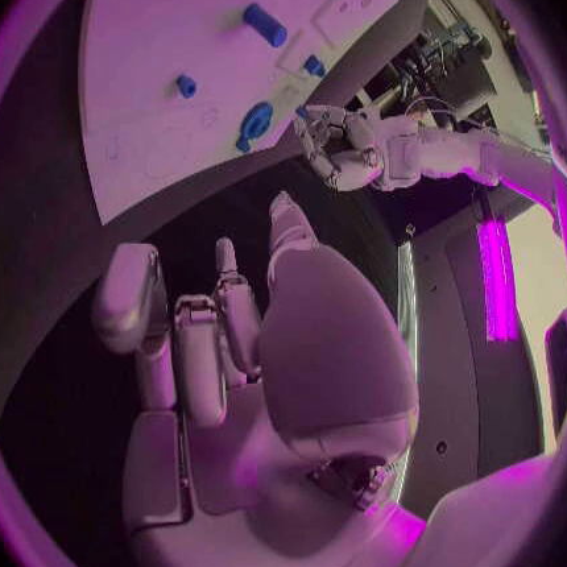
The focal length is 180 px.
1. Determine the additional camera distance of pixel (x=132, y=218) over pixel (x=244, y=82).
0.039 metres.
2. Camera distance of pixel (x=141, y=187)?
0.155 metres.
3. If I drew a straight line from pixel (x=141, y=187) to pixel (x=303, y=91), how long would it be?
0.311 metres.
4. Report the depth value at pixel (x=303, y=91).
0.261 metres.
5. quick check: pixel (x=298, y=91) or pixel (x=238, y=124) closer to cam?
Pixel (x=238, y=124).
6. How long would a straight line from pixel (x=132, y=218) to pixel (x=244, y=82) be?
0.212 metres.
